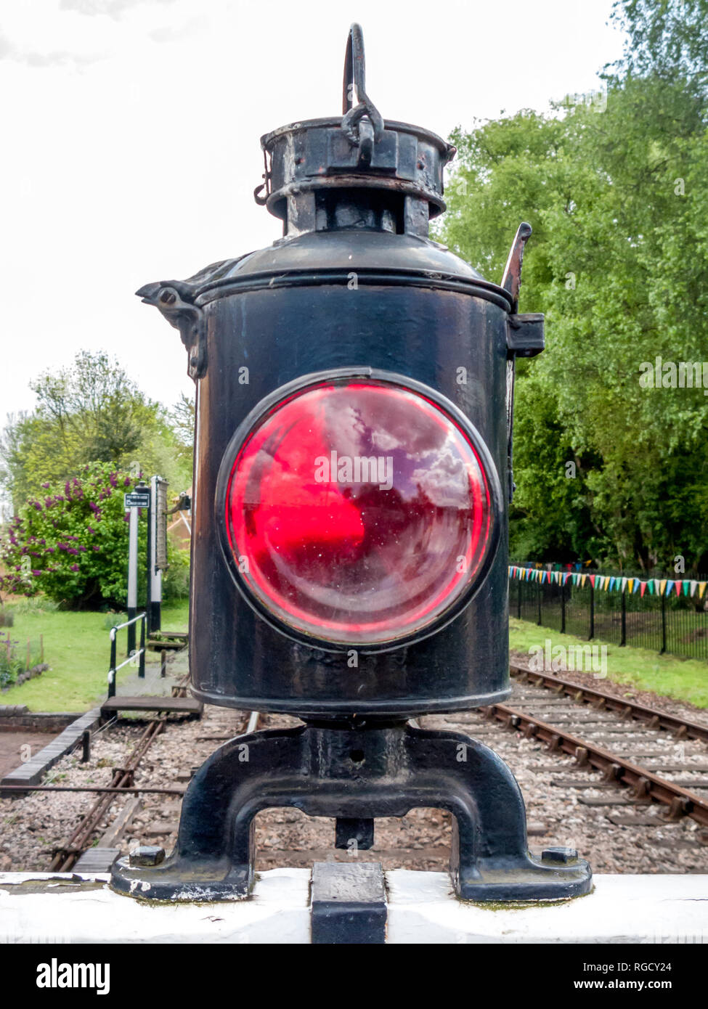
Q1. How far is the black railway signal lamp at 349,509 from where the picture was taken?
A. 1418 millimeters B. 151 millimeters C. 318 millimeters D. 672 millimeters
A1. D

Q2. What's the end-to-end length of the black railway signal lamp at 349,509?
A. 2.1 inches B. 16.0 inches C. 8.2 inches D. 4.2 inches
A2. B

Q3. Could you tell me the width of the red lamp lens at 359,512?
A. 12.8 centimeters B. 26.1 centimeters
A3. A

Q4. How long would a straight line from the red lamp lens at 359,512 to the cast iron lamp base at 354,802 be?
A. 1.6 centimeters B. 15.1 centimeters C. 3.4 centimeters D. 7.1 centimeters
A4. B

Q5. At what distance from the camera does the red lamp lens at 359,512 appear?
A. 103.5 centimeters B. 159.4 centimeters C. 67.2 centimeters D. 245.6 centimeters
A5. C

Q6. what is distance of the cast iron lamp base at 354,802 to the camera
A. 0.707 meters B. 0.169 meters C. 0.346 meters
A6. A

